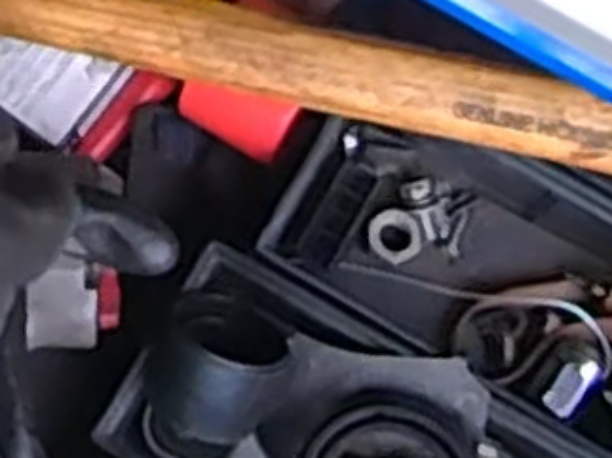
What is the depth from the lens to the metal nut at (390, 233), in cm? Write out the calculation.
Opposite edges: (394, 207), (394, 266)
True size parallel to the image plane: about 2.5 cm
Size in pixels = 266 - 207 = 59 px
Focal length: about 1310 px
Depth = focal length * true size / size in pixels = 1310 * 2.5 / 59 = 55.5 cm
